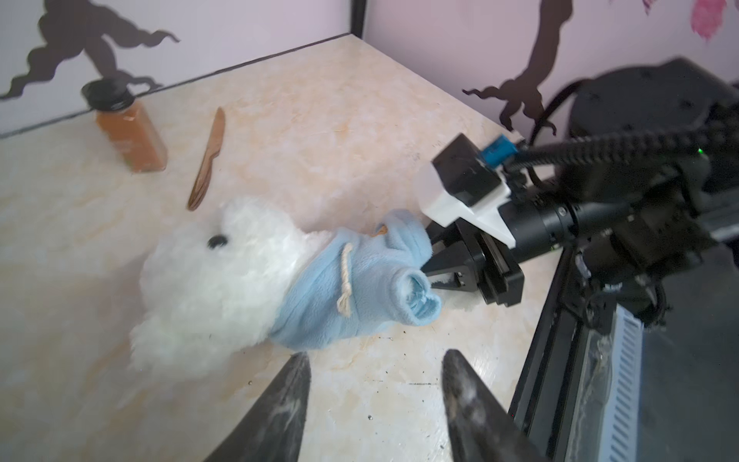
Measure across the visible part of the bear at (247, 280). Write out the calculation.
True size ≈ 21.6 cm
Opposite edges: (143, 303), (429, 241)
Apparent size = √((429 − 143)² + (303 − 241)²) = 293 px
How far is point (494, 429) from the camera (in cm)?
6.1
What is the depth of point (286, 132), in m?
0.470
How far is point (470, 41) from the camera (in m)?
0.632
